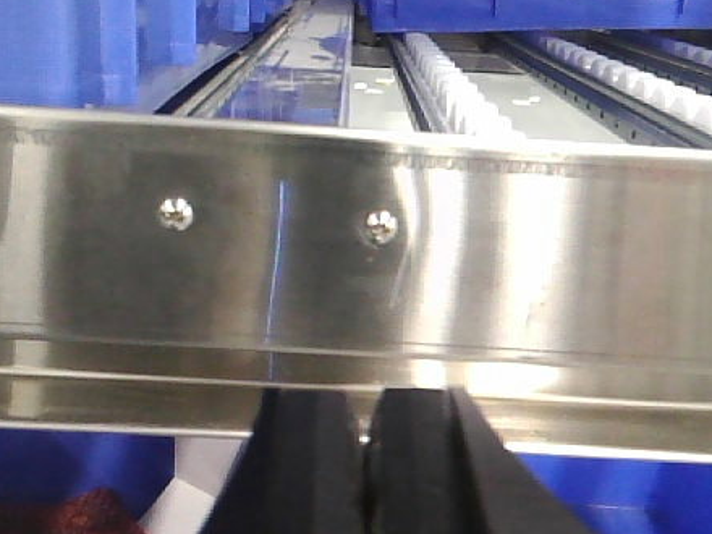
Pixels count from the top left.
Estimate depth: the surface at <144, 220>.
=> About 8.7 inches.
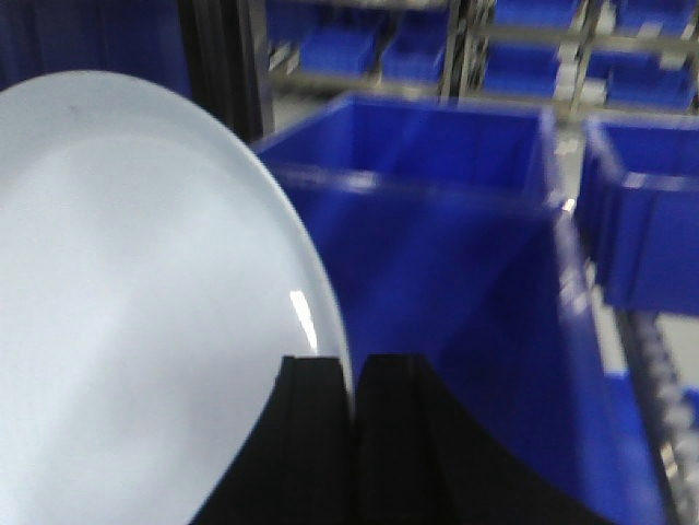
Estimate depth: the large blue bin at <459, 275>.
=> About 19.9 inches.
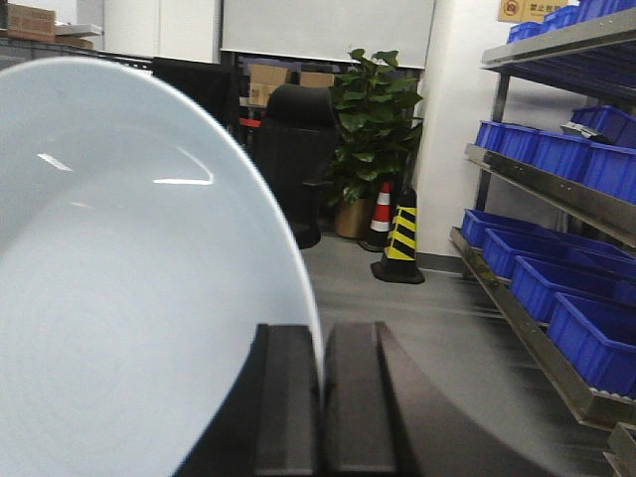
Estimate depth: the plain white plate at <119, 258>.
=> About 7.1 inches.
